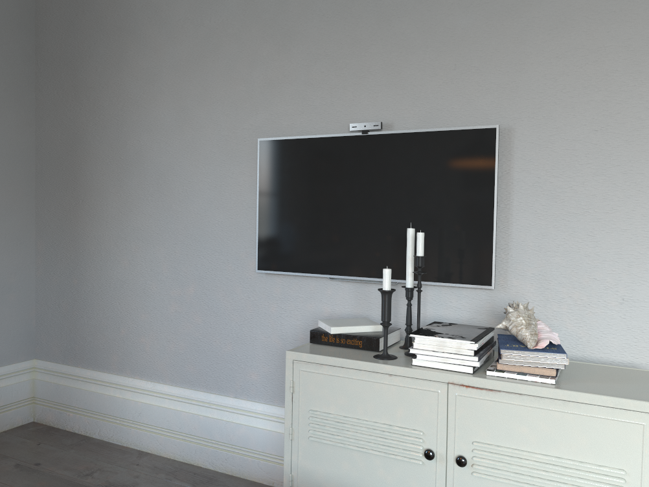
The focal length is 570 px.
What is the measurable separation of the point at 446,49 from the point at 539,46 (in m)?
0.34

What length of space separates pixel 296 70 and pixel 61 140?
5.10 feet

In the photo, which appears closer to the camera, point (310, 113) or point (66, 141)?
point (310, 113)

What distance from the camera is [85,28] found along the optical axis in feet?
10.3

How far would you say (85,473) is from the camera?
2.71 meters

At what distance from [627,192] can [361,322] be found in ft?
3.40

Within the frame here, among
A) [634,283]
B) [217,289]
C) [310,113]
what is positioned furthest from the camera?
[217,289]

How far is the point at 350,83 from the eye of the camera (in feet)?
7.94

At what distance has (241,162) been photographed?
2688mm

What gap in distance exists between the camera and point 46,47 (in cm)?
328

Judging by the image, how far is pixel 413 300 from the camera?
232 cm

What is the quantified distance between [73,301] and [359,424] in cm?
207

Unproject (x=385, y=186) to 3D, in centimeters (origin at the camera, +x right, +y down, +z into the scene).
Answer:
(24, -23, 232)

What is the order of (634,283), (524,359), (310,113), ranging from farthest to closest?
(310,113) → (634,283) → (524,359)

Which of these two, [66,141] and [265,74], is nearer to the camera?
[265,74]

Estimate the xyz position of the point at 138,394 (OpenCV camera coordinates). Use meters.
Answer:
(-0.97, 0.79, 3.01)

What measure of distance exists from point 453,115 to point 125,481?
7.08 ft

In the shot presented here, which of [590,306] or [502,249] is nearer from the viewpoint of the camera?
[590,306]

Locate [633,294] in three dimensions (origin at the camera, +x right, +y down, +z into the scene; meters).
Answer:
(1.05, 0.17, 1.96)

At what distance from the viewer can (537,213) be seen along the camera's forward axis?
6.86 ft

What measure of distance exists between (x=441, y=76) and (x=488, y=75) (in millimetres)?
183

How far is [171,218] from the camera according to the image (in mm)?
2893

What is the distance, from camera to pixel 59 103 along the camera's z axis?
325cm
